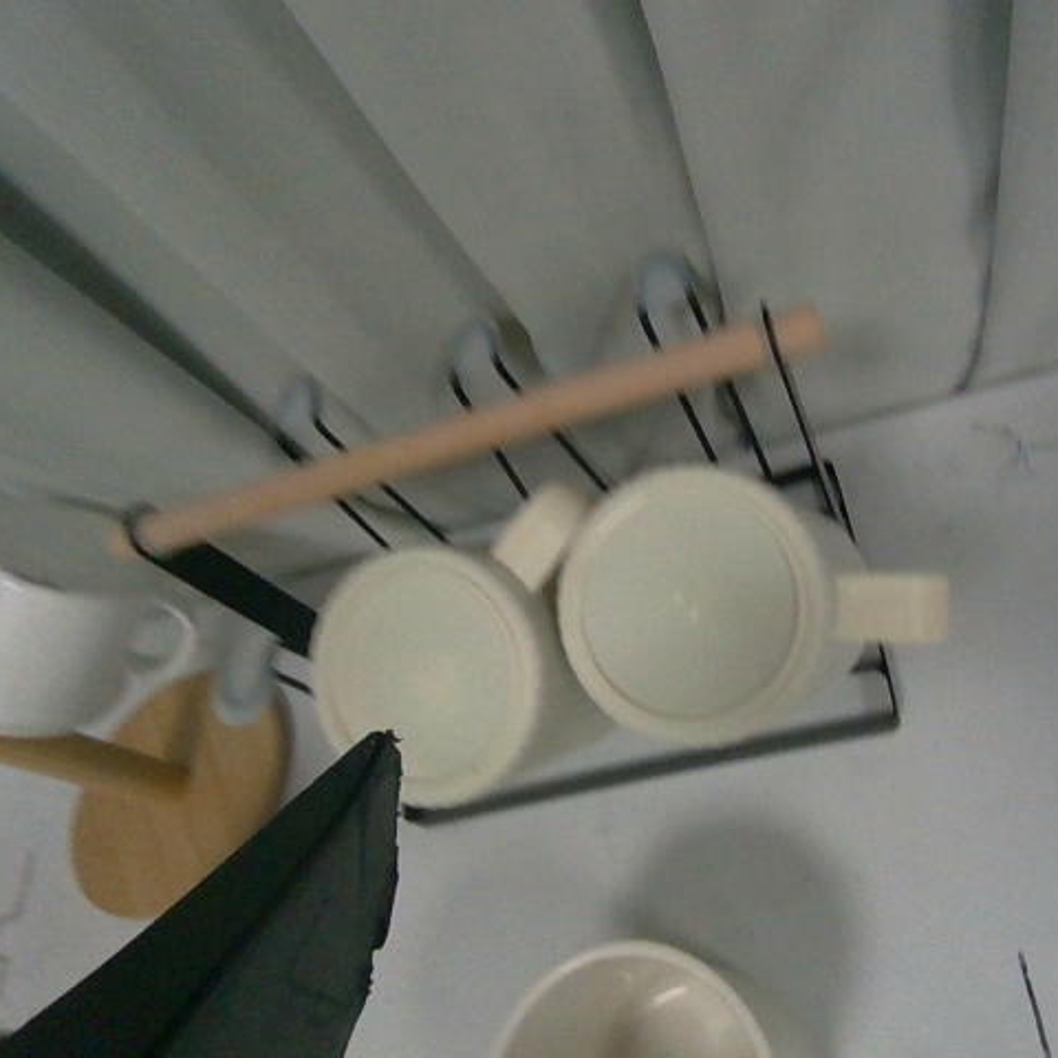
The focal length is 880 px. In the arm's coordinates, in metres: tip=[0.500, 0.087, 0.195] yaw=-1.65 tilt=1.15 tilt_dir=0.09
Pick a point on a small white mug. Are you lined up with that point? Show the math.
Small white mug: pixel (719, 605)
Where the gripper would land, going straight down: (929, 1001)
Offset right in the picture ≈ -0.025 m
Offset up in the picture ≈ 0.074 m
Picture right, in the arm's axes = (cos(yaw), sin(yaw)) = (cos(-1.65), sin(-1.65)) = (-0.079, -0.997)
Picture up, in the arm's axes = (-sin(yaw), cos(yaw)) = (0.997, -0.079)
Move = offset right · picture right + offset up · picture up = -0.025 · (-0.079, -0.997) + 0.074 · (0.997, -0.079) = (0.076, 0.019) m
Target = tip + move = (0.500, 0.087) + (0.076, 0.019) = (0.576, 0.106) m
Distance to move = √(0.076² + 0.019²) = 0.078 m
Lined up (within 0.02 m)? 0.078 ≥ 0.02, so no
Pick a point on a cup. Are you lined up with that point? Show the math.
Cup: pixel (47, 611)
Where the gripper would land, going straight down: (929, 1001)
Offset right in the picture ≈ -0.275 m
Offset up in the picture ≈ 0.117 m
Picture right, in the arm's axes = (cos(yaw), sin(yaw)) = (cos(-1.65), sin(-1.65)) = (-0.079, -0.997)
Picture up, in the arm's axes = (-sin(yaw), cos(yaw)) = (0.997, -0.079)
Move = offset right · picture right + offset up · picture up = -0.275 · (-0.079, -0.997) + 0.117 · (0.997, -0.079) = (0.138, 0.265) m
Target = tip + move = (0.500, 0.087) + (0.138, 0.265) = (0.638, 0.352) m
Distance to move = √(0.138² + 0.265²) = 0.299 m
Lined up (within 0.02 m)? 0.299 ≥ 0.02, so no
